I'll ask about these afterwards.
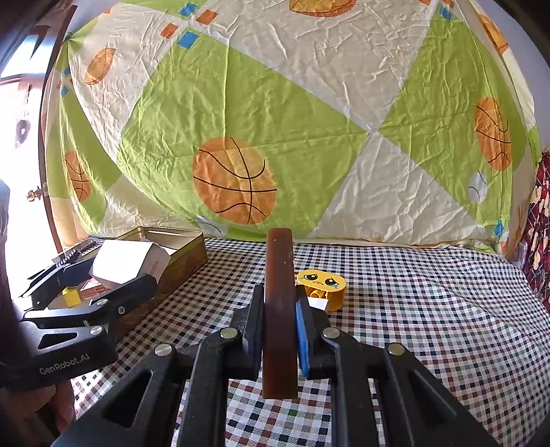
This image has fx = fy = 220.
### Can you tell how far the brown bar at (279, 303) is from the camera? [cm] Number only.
10.0

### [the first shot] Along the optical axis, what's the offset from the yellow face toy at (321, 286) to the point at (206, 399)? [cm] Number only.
-19.6

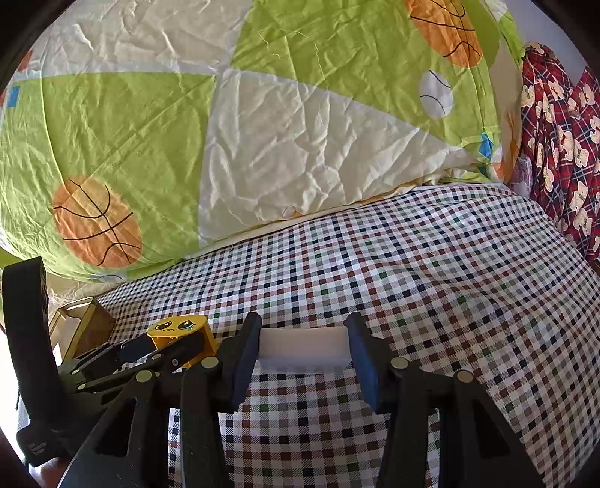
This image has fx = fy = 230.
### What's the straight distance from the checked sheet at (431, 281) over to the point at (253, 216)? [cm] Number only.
21.1

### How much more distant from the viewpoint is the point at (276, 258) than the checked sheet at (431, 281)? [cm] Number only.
8.6

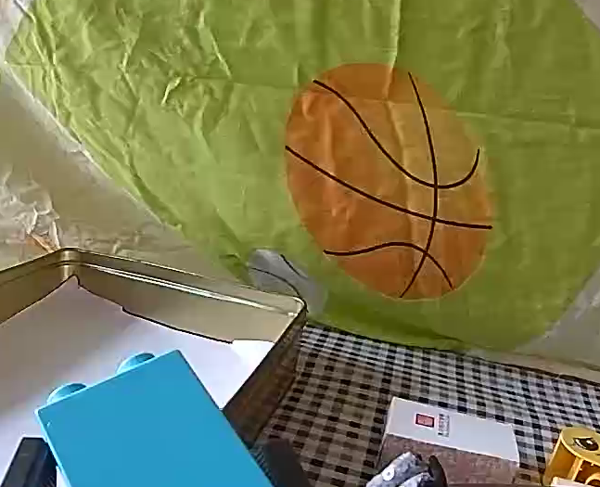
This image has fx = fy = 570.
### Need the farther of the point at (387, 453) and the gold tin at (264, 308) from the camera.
gold tin at (264, 308)

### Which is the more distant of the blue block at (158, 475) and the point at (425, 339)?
point at (425, 339)

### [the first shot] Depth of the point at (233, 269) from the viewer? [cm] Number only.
33.9

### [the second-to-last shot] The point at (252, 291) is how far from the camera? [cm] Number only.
23.1

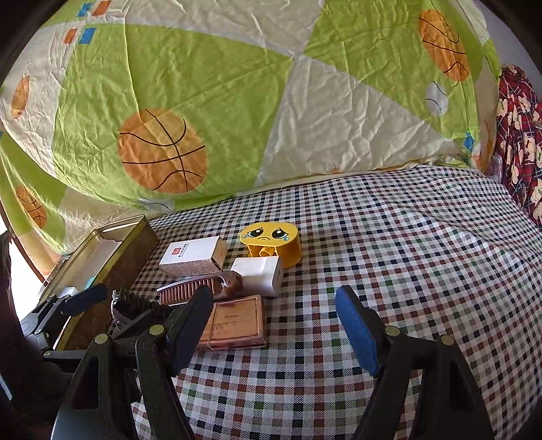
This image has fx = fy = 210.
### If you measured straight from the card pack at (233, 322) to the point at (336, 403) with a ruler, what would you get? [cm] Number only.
10.0

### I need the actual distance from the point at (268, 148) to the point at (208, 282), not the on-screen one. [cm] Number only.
21.0

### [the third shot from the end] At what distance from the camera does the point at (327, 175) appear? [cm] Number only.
25.5

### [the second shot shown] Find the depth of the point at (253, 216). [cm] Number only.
27.8

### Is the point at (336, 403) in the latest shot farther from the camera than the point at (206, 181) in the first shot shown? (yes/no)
No

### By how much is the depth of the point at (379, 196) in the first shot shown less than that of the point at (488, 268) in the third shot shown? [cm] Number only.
6.9

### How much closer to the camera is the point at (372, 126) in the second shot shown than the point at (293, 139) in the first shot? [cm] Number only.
10.2

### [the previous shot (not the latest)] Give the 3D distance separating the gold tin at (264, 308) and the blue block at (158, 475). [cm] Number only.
29.9

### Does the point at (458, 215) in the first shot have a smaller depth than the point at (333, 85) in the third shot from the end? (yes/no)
No

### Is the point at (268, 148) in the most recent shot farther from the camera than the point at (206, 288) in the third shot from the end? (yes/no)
Yes

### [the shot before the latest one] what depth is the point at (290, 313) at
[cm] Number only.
38.0

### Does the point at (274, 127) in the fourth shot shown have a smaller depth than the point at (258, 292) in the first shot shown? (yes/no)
No

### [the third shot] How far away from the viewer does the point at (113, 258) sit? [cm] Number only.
42.2

